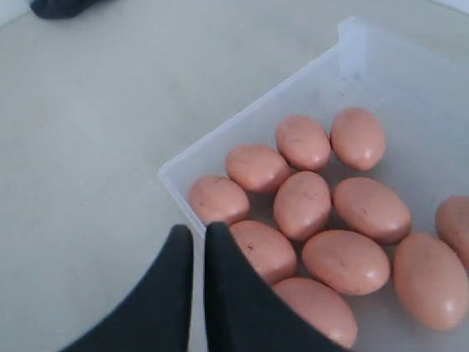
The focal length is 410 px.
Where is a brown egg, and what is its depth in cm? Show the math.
Pixel: (430, 277)
Endpoints: (405, 307), (456, 257)
Apparent size = sqrt((456 - 405)^2 + (307 - 257)^2) = 71 px
Actual size: about 4.4 cm
Depth = focal length * actual size / apparent size = 410 * 4.4 / 71 = 25.4 cm
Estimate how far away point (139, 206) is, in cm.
41.3
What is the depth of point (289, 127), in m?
0.361
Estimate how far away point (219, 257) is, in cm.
9.4
